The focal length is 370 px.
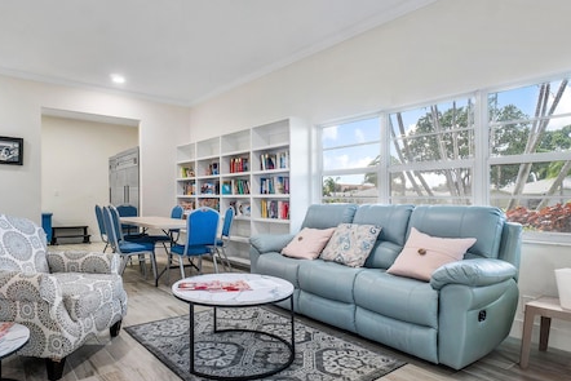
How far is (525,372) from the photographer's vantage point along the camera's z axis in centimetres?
226

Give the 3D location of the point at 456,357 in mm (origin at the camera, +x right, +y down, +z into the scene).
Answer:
(957, 947, 2129)

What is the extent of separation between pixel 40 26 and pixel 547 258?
16.0ft

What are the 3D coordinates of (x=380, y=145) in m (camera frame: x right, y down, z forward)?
(0.94, -0.45, 3.88)

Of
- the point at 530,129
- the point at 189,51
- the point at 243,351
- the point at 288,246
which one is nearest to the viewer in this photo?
the point at 243,351

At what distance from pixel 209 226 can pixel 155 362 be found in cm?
203

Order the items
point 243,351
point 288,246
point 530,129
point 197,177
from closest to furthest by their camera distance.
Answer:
point 243,351
point 530,129
point 288,246
point 197,177

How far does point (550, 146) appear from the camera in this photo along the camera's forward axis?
287 centimetres

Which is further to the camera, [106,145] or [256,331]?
[106,145]

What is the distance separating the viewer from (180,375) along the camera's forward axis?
2016 mm

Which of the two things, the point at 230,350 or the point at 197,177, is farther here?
the point at 197,177

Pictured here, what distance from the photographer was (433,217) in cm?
298

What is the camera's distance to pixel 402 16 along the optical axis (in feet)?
11.9

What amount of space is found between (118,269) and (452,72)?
123 inches

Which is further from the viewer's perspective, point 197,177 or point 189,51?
point 197,177

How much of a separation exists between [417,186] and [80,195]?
727 centimetres

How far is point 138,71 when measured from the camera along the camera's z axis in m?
4.99

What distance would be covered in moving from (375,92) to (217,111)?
9.70 ft

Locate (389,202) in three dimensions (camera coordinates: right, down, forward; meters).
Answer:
(1.02, 0.13, 3.81)

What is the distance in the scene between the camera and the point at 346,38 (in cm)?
409

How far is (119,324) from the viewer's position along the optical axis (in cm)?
257

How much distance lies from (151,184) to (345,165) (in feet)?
11.3

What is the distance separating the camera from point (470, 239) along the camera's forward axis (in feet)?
8.68
